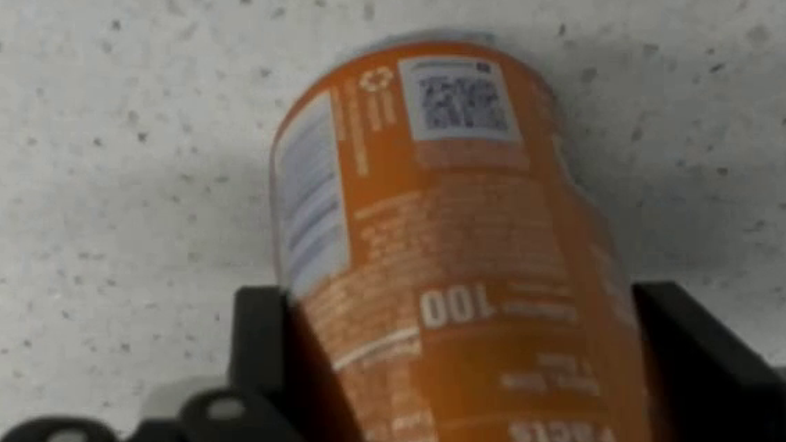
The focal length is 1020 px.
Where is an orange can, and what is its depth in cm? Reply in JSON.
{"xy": [465, 296], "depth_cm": 13.1}
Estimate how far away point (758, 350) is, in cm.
24.1
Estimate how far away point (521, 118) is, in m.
0.156
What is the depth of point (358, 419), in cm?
12.9
